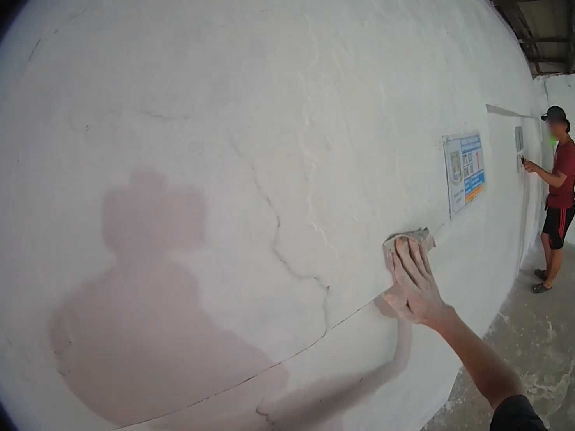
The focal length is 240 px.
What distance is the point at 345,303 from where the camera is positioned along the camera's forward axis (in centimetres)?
29.0

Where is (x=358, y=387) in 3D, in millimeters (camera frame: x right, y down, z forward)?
(132, 356, 386)

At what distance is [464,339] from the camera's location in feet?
0.971

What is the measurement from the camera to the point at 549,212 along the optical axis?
1168mm

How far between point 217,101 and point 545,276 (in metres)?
2.959

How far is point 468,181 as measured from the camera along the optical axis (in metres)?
0.431

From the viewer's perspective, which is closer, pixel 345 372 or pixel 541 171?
pixel 345 372

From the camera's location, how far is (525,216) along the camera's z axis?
1426 millimetres

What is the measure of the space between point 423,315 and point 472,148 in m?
0.408

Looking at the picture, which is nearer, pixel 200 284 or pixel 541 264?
pixel 200 284

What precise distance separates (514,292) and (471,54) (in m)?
2.312

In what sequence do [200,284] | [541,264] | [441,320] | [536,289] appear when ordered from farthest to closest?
[541,264] > [536,289] > [441,320] > [200,284]

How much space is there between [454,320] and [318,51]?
1.519 feet

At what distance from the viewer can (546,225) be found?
118.8 cm

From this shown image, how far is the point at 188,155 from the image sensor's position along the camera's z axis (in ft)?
0.624

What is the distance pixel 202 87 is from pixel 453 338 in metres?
0.511

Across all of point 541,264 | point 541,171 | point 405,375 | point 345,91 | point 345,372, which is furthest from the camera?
point 541,264

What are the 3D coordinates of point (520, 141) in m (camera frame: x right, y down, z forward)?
(1.633, -0.566, 1.050)

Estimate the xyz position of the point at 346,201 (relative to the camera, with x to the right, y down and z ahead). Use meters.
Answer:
(0.069, -0.017, 0.275)

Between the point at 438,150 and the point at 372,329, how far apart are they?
34.6 cm

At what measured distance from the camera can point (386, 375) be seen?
432mm

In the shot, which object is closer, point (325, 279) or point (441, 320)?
point (325, 279)

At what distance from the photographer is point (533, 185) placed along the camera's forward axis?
1468 mm
